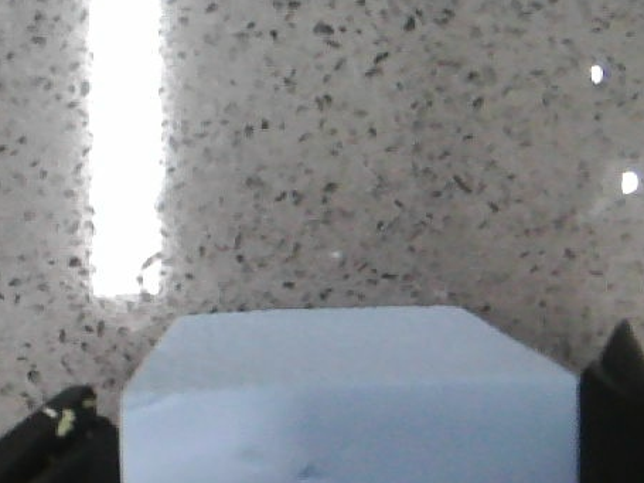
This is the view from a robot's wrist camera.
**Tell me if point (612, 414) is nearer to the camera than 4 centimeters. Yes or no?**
No.

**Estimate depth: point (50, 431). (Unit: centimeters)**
The depth is 9.6 centimeters.

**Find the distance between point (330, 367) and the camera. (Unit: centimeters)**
Estimated at 9.6 centimeters.

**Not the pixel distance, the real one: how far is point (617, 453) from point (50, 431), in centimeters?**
The distance is about 7.9 centimeters.

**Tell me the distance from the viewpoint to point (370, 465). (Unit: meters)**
About 0.089 meters.

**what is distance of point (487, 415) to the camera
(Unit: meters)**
Around 0.090 meters.

